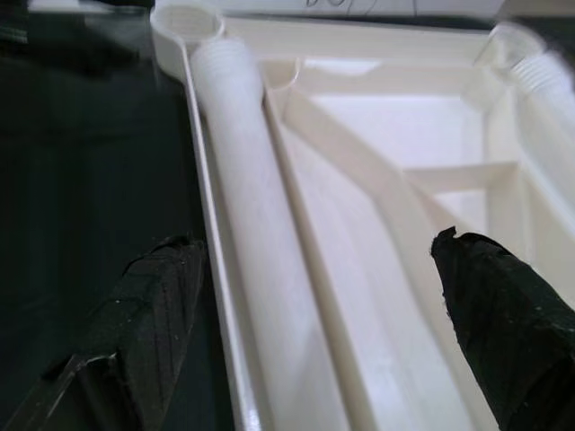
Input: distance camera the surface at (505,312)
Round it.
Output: Its depth is about 7 cm.
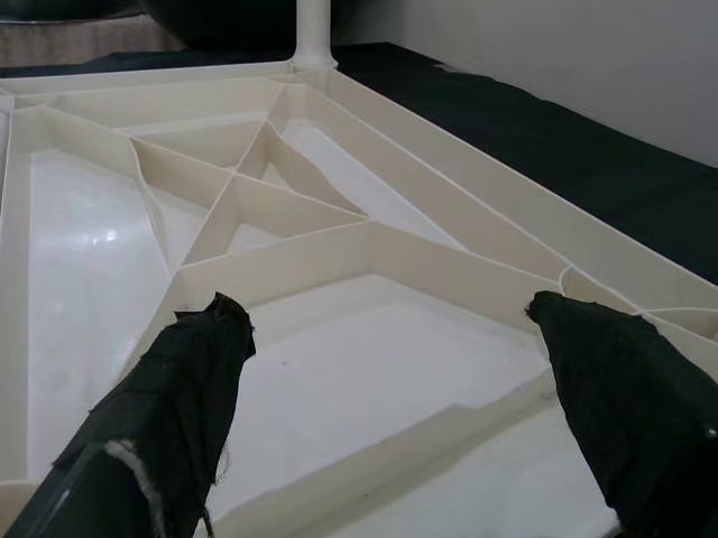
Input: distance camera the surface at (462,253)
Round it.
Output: Its depth is about 23 cm.
